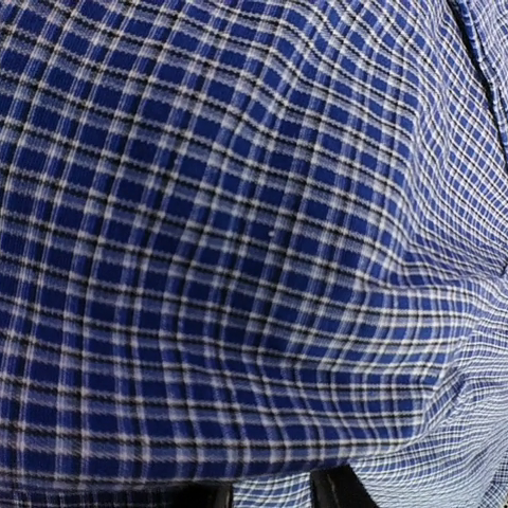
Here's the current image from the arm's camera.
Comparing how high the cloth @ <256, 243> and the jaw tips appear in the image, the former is higher.
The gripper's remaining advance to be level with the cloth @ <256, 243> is 1.0 centimeters.
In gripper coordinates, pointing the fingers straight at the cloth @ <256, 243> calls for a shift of 0.4 centimeters to the left and 5.7 centimeters up.
